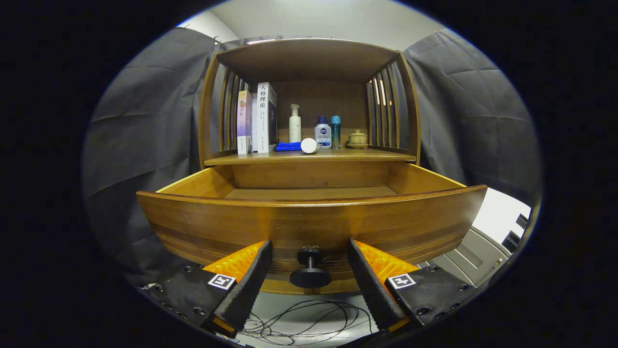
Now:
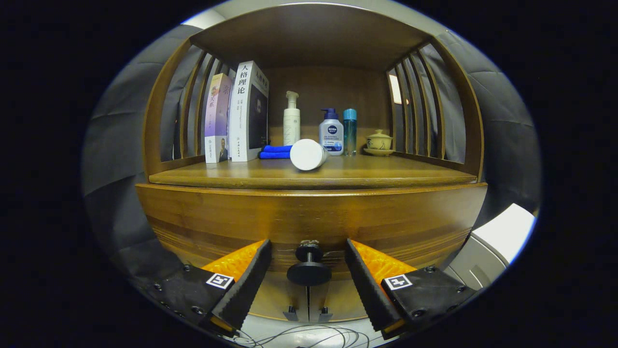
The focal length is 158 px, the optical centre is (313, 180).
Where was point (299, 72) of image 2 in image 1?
[298, 86]
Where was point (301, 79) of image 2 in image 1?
[301, 91]
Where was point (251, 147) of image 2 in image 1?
[270, 143]
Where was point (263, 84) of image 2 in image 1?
[273, 97]
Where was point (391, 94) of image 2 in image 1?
[368, 101]
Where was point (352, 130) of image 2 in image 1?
[337, 131]
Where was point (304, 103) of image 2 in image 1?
[303, 111]
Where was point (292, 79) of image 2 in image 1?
[294, 91]
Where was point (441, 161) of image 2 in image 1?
[397, 149]
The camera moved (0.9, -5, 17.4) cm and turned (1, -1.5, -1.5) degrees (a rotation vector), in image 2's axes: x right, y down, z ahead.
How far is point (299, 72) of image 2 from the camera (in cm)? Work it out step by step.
Match in image 1: (298, 86)
Lens distortion: too large to triangulate
Depth ≈ 40.8 cm
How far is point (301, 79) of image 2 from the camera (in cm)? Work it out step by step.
Match in image 1: (301, 91)
Lens distortion: too large to triangulate
Depth ≈ 41.6 cm
